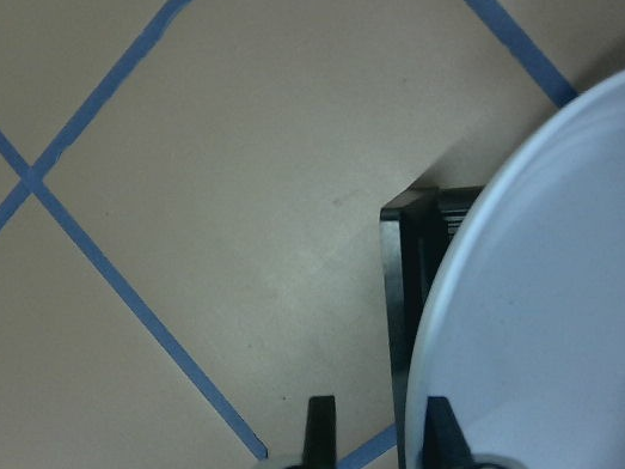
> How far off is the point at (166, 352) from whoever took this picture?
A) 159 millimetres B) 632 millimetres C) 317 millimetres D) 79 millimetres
C) 317 millimetres
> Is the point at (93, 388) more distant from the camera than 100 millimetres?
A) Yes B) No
A) Yes
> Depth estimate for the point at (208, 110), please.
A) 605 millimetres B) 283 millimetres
B) 283 millimetres
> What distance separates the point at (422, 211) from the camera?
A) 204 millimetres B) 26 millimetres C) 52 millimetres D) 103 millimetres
A) 204 millimetres
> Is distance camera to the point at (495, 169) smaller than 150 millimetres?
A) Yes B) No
B) No
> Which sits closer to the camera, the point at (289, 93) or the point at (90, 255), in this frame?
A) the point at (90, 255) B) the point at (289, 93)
B) the point at (289, 93)
